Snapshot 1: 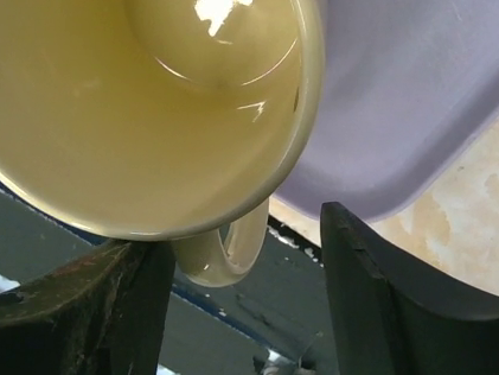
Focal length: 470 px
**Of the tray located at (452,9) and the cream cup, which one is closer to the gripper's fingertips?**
the cream cup

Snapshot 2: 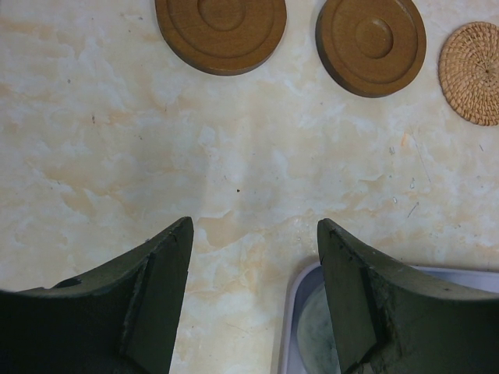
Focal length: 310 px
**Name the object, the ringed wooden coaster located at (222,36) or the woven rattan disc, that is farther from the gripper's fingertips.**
the woven rattan disc

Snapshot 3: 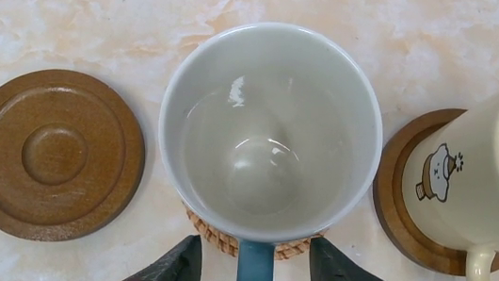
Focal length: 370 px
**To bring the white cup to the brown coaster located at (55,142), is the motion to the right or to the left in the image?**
left

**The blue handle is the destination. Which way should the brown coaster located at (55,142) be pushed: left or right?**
right

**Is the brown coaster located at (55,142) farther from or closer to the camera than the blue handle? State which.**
farther

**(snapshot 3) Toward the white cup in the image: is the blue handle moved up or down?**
up

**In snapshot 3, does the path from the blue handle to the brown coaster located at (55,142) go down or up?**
up

